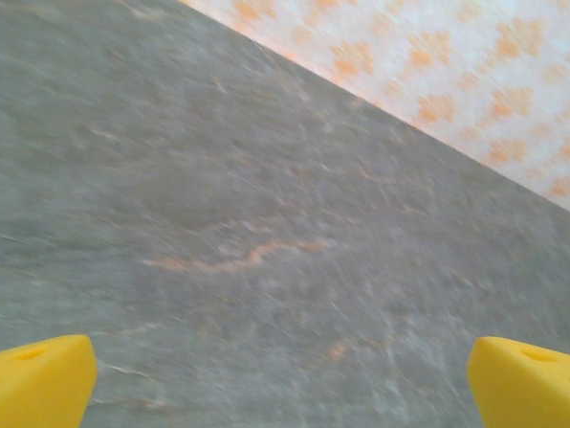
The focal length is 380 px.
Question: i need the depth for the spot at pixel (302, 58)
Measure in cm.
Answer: I'd estimate 48.8 cm.

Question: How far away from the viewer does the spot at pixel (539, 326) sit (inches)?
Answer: About 19.3 in.

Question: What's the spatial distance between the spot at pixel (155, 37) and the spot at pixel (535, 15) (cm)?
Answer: Approximately 41.0 cm.

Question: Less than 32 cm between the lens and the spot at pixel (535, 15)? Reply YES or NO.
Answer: NO

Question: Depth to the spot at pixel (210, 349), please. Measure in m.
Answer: About 0.289 m.

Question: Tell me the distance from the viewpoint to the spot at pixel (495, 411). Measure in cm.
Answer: 8.5 cm.

